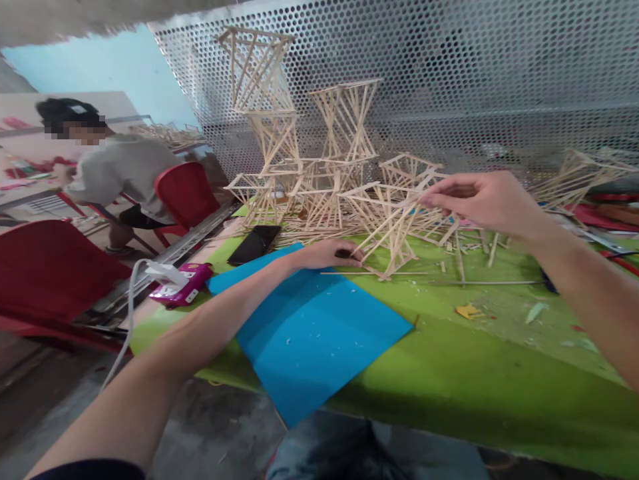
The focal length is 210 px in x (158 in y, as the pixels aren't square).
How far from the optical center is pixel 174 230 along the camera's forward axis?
1.440m

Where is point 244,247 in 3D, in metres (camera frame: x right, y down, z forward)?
(-0.335, 0.045, 0.933)

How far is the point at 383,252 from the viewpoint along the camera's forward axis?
438 mm

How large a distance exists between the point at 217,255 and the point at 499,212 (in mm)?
496

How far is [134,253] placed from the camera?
6.072ft

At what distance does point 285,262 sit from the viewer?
0.357m

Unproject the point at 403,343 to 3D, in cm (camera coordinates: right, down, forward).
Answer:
(11.2, 18.4, 28.0)

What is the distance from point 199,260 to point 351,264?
33.4cm

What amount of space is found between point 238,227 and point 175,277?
10.14 inches

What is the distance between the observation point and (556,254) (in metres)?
0.215

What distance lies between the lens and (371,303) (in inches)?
13.21

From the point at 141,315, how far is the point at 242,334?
0.200 meters

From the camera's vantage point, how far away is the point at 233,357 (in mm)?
290

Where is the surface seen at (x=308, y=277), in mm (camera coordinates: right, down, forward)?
(-20, 94, 393)

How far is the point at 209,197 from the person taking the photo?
5.261 ft

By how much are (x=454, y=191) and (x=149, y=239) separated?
8.585 feet

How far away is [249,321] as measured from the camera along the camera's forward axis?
12.63 inches

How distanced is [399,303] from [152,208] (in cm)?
141.7
